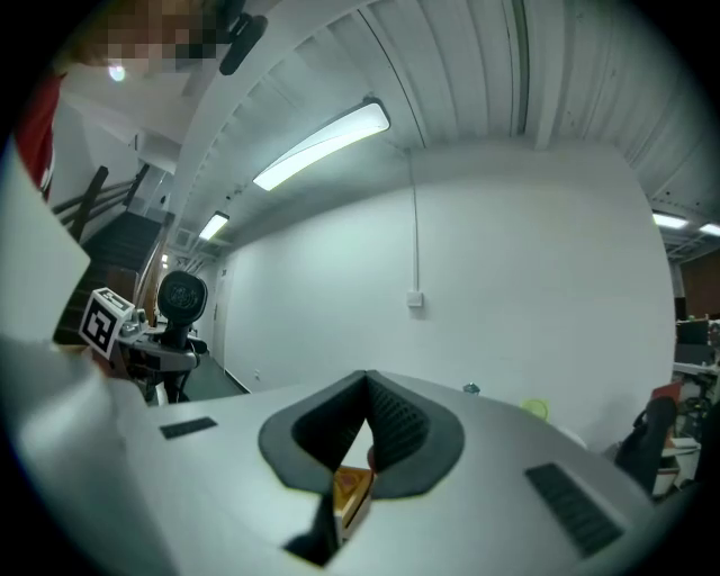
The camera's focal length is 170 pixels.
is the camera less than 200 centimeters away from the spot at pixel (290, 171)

yes

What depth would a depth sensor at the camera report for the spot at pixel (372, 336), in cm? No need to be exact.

110 centimeters

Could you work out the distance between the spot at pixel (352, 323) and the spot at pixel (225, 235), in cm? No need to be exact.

360 centimeters

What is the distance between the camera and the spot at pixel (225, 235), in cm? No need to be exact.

292 centimeters

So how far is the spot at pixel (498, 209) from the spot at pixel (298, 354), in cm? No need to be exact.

189 centimeters

